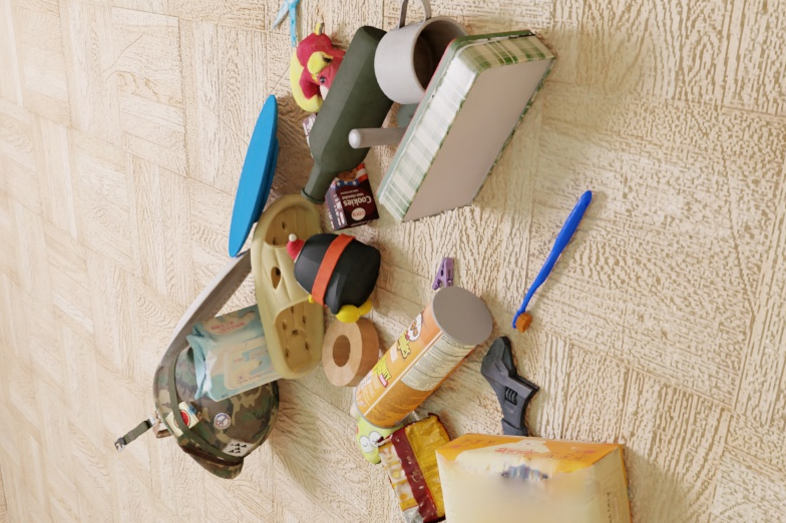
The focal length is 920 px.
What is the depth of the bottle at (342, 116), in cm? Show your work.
Edges: (385, 32), (309, 199)
Actual span across the view ≈ 20.9 cm
Apparent span = √((385 − 309)² + (199 − 32)²) = 183 px
Depth = focal length × actual span / apparent span = 920 × 20.9 / 183 = 105.1 cm
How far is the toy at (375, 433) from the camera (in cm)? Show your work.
Edges: (351, 405), (393, 432)
Actual span across the view ≈ 6.6 cm
Apparent span = √((393 − 351)² + (432 − 405)²) = 50 px
Depth = focal length × actual span / apparent span = 920 × 6.6 / 50 = 121.4 cm
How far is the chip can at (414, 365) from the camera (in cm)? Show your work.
Edges: (478, 296), (371, 424)
Actual span across the view ≈ 19.6 cm
Apparent span = √((478 − 371)² + (424 − 296)²) = 167 px
Depth = focal length × actual span / apparent span = 920 × 19.6 / 167 = 108.0 cm
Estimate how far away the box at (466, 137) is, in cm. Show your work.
Edges: (514, 31), (408, 221)
Actual span across the view ≈ 21.6 cm
Apparent span = √((514 − 408)² + (221 − 31)²) = 218 px
Depth = focal length × actual span / apparent span = 920 × 21.6 / 218 = 91.2 cm
